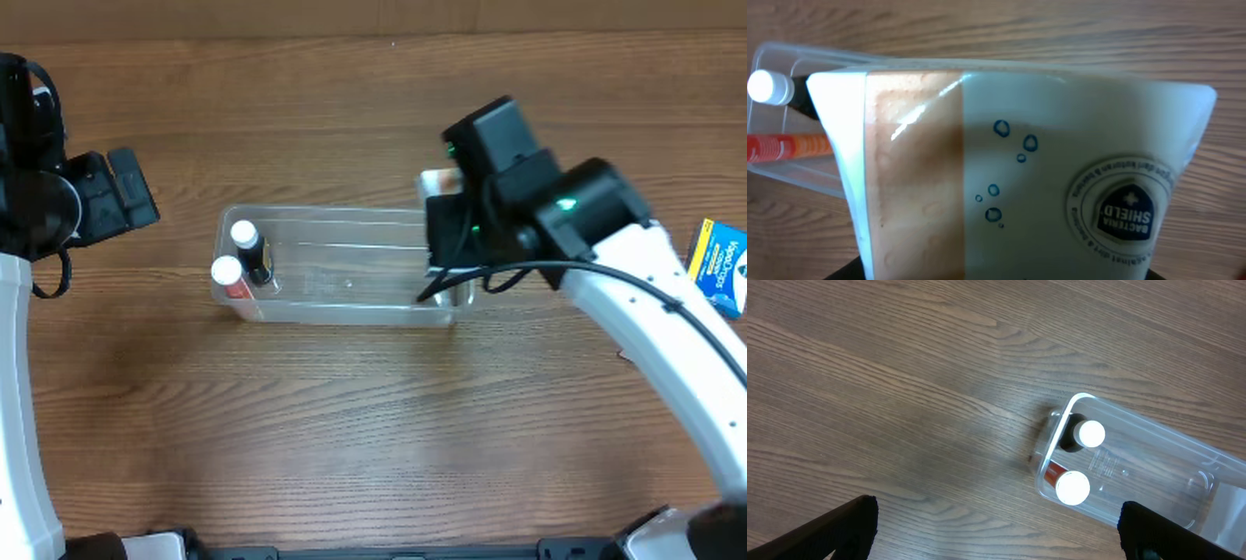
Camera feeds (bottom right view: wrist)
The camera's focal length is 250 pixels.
**If the hand keeps moving straight where it points, how far until the fingertips are level with the container at (1152, 474)?**
Something like 0.25 meters.

**Camera view: the container at (1152, 474) left or right of the gripper?**
right

